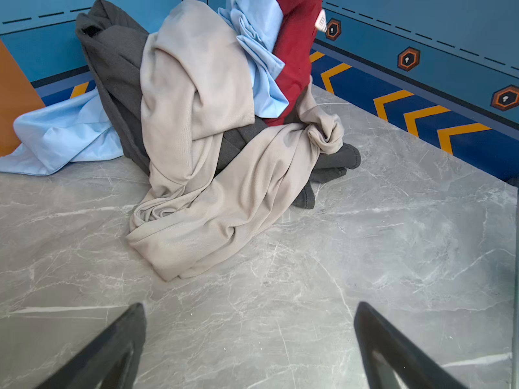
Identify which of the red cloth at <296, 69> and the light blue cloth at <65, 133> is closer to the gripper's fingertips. the red cloth
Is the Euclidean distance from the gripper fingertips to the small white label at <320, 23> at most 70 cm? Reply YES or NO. YES
